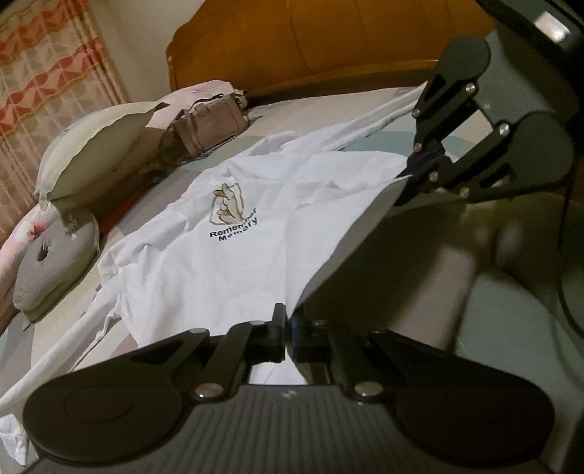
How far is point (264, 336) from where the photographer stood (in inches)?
4.07

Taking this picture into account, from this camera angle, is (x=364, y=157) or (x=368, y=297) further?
(x=364, y=157)

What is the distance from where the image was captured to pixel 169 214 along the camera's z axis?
1.431ft

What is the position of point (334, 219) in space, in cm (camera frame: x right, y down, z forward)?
(2.6, -1.5, 15.6)

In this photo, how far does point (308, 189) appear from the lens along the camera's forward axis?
0.326 meters

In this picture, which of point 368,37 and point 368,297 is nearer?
point 368,297

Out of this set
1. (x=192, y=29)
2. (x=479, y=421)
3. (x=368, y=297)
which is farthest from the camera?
(x=192, y=29)

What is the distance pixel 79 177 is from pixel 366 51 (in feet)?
2.801

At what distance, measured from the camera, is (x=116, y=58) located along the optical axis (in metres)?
1.657

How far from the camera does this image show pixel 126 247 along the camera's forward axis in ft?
1.293

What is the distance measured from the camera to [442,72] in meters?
0.140

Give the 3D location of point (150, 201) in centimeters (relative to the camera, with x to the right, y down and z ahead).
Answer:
(-34.9, -11.1, 61.5)

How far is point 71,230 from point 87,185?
155 millimetres

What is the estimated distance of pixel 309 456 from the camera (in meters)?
0.040

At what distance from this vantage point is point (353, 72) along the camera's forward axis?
67.5 cm

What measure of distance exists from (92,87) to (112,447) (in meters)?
2.659

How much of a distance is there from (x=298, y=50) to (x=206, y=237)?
0.765 meters

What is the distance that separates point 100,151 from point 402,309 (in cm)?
74.6

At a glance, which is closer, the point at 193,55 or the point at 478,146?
the point at 478,146

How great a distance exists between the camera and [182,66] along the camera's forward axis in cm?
126.4

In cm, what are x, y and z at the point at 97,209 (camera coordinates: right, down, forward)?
(-56.8, -10.9, 65.8)

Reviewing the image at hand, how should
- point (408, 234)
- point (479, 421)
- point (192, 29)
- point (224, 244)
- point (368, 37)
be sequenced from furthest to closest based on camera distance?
point (192, 29)
point (368, 37)
point (224, 244)
point (408, 234)
point (479, 421)

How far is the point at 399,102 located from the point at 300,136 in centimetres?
20.6
